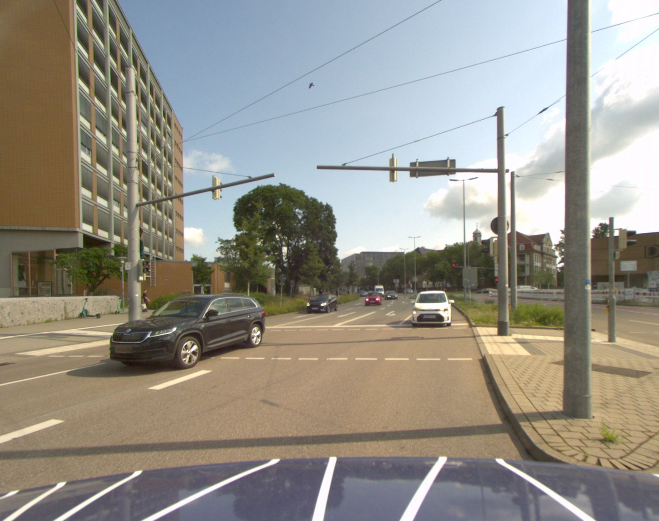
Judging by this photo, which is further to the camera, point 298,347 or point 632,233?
point 632,233

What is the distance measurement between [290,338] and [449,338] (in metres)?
5.67

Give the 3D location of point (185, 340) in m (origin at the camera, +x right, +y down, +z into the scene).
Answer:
(-3.12, 1.74, 6.96)

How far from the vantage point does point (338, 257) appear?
58857 mm

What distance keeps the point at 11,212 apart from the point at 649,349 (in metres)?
43.8

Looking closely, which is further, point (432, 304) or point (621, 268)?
point (621, 268)

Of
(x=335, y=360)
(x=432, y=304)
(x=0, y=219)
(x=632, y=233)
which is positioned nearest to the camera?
(x=335, y=360)

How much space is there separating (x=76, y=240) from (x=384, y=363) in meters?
35.7

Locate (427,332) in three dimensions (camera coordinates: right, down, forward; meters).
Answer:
(3.57, 2.63, 11.56)

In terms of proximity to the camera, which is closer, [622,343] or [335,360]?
[335,360]

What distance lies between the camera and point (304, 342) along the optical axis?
10943mm

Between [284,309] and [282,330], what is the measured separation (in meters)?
9.20

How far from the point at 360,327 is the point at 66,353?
10404mm

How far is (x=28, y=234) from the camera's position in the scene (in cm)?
3099

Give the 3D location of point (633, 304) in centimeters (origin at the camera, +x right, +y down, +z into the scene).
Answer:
(2241, 325, 2343)

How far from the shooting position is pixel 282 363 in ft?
25.8

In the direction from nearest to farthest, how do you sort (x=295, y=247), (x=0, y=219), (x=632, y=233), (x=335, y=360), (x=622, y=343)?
(x=335, y=360) < (x=622, y=343) < (x=0, y=219) < (x=632, y=233) < (x=295, y=247)

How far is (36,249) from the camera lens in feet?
102

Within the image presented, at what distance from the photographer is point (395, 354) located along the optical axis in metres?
7.97

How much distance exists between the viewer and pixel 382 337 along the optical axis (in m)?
10.8

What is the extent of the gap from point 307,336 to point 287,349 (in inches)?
106

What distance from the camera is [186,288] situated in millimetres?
37405

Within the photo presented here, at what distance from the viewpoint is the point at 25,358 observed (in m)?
9.62
